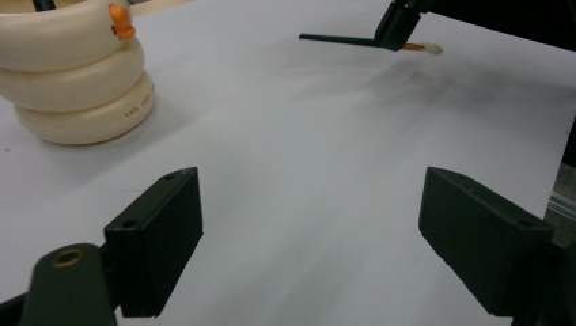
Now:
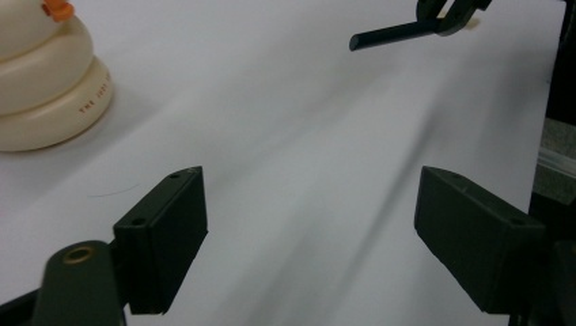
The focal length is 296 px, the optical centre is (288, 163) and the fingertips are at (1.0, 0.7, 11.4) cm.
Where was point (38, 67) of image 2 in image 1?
[98, 75]
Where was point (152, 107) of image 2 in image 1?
[187, 118]
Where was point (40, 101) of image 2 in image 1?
[94, 103]
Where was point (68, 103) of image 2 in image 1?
[116, 108]
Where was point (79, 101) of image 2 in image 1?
[126, 107]
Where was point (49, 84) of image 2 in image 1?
[104, 91]
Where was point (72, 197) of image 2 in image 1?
[107, 189]
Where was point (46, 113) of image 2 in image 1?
[97, 114]
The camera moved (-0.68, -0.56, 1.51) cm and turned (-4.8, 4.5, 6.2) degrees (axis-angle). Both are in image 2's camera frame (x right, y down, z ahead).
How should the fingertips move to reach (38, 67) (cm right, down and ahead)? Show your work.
Same point in image 1: (98, 75)
Lens distortion: small
With the camera's turn undone = (98, 75) rotated by (4.8, -4.5, -6.2) degrees = (47, 66)
Shift in x = 47 - 38 = 9 px, too small to triangulate
Estimated depth ≈ 17.0 cm
Right of the camera ≈ -14.5 cm
Down from the camera ≈ -5.6 cm
Offset = (right, down, depth) - fingertips = (-14.5, -5.6, 17.0) - (1.0, 0.7, 11.4) = (-15.5, -6.3, 5.6) cm
If I closed now, would that point be between the fingertips? no
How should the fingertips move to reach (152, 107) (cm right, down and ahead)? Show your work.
Same point in image 1: (187, 118)
Lens distortion: small
With the camera's turn undone = (187, 118) rotated by (4.8, -4.5, -6.2) degrees = (153, 104)
Shift in y = 104 - 107 = -3 px, too small to triangulate
Estimated depth ≈ 23.8 cm
Right of the camera = (x - centre x) × depth / focal length = (152 - 288) × 23.8 / 296 = -10.9 cm
Down from the camera = (y - centre y) × depth / focal length = (107 - 163) × 23.8 / 296 = -4.5 cm
Offset = (right, down, depth) - fingertips = (-10.9, -4.5, 23.8) - (1.0, 0.7, 11.4) = (-11.9, -5.2, 12.4) cm
If I closed now, would that point be between the fingertips? no
